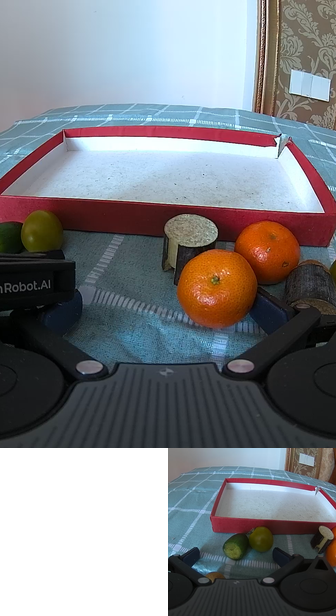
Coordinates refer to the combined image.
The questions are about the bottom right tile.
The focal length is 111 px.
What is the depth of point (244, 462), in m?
0.77
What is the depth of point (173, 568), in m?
0.08
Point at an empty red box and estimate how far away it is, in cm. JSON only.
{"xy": [269, 525], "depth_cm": 16.4}
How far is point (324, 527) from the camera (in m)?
0.15
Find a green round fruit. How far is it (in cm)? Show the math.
Pixel: (261, 539)
Edges: (259, 526), (262, 552)
Size in pixels = √((262 − 259)² + (552 − 526)²) = 26 px
Real size ≈ 3.5 cm
Depth = focal length × real size / size in pixels = 111 × 3.5 / 26 = 14.9 cm
